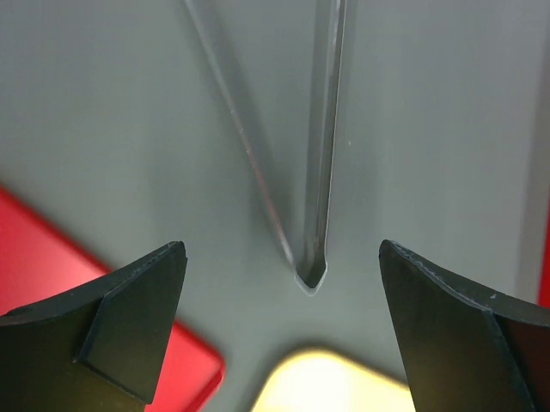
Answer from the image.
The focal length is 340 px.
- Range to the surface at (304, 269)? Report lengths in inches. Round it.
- About 9 in
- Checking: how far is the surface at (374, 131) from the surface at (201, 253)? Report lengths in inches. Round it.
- About 5 in
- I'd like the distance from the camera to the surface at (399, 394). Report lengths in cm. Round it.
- About 23 cm
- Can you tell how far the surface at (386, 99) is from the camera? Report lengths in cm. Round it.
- About 22 cm
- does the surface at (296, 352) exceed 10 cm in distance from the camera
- Yep
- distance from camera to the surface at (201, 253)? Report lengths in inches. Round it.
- About 9 in
